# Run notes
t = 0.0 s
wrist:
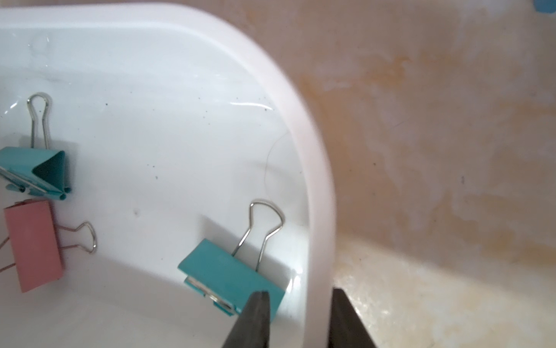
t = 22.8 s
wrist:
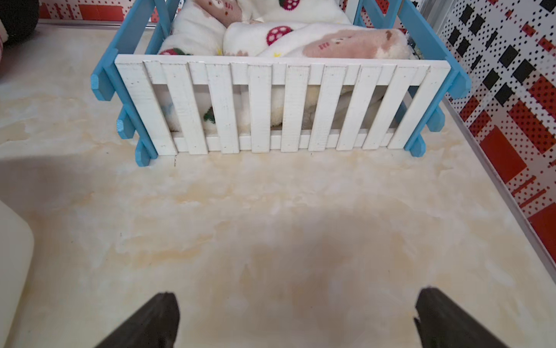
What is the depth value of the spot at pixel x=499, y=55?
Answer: I'd estimate 34.6 centimetres.
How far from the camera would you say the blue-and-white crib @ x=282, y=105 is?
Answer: About 25.1 centimetres.
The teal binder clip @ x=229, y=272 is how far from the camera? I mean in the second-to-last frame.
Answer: Looks like 14.2 centimetres.
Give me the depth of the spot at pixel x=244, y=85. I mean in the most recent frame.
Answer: Roughly 23.0 centimetres.
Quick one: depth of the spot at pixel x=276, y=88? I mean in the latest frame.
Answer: The depth is 23.7 centimetres.
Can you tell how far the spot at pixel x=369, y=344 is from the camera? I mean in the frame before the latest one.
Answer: Maybe 6.8 centimetres.
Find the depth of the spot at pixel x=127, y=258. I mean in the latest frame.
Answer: That's 22.5 centimetres.
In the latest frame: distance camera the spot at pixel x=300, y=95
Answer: Roughly 23.1 centimetres.
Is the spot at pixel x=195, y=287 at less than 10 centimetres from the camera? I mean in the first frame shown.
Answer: no
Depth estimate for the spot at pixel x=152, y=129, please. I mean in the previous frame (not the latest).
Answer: Approximately 14.9 centimetres.
